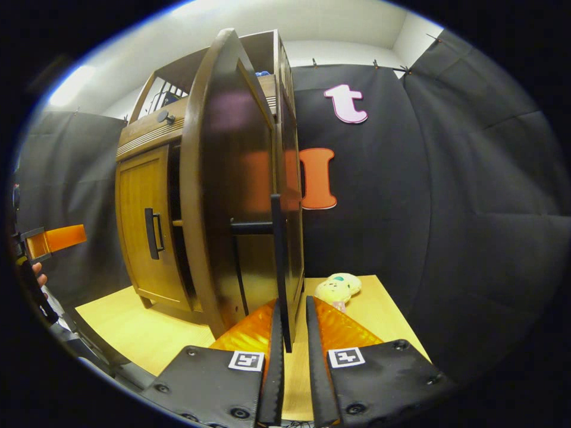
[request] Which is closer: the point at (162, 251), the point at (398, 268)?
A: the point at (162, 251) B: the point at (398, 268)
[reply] A: the point at (162, 251)
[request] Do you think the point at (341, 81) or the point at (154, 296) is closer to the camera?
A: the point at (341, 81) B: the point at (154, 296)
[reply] B: the point at (154, 296)
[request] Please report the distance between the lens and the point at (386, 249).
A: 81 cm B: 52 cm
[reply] A: 81 cm
